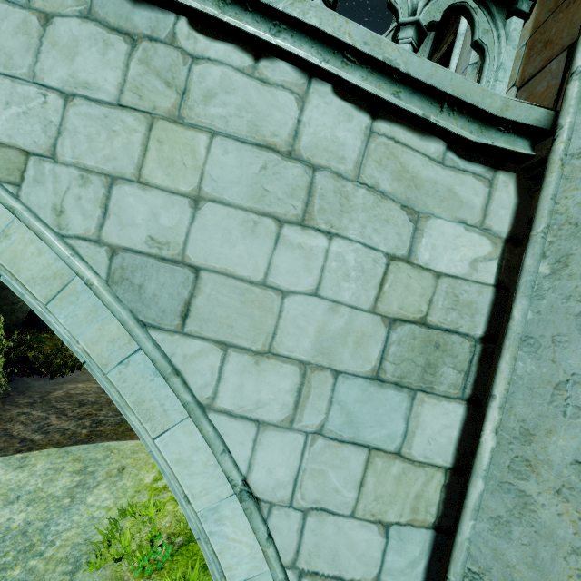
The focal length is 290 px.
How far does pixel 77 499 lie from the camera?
5520 mm

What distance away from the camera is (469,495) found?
4.98 ft

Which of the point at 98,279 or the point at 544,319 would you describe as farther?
the point at 98,279

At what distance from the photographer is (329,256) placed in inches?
72.8

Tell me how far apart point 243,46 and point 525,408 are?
8.54ft

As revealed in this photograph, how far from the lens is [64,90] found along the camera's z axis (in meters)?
1.80

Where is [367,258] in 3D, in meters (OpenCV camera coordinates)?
(0.49, -0.21, 1.85)

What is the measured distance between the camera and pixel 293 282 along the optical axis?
1.84 meters

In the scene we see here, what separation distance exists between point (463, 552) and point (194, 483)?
1.53 m

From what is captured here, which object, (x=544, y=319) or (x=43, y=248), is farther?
(x=43, y=248)

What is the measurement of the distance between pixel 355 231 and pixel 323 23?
3.92 ft

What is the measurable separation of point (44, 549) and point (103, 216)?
239 inches

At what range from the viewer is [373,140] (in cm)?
185

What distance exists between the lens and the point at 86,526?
5.05 meters

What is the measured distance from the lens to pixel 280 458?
6.05ft

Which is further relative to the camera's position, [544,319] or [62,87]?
[62,87]

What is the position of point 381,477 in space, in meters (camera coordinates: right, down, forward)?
(0.58, 1.20, 1.86)

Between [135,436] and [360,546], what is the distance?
7441 mm

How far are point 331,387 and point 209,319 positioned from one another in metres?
0.89

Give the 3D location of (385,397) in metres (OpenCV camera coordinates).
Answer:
(0.61, 0.68, 1.86)

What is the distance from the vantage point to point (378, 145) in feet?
6.07
